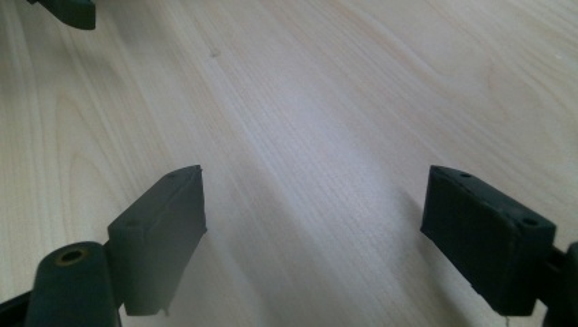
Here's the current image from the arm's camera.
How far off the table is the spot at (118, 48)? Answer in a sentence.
It's 0.0 centimeters up.
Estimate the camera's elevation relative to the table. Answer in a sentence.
It's 11.2 centimeters up.
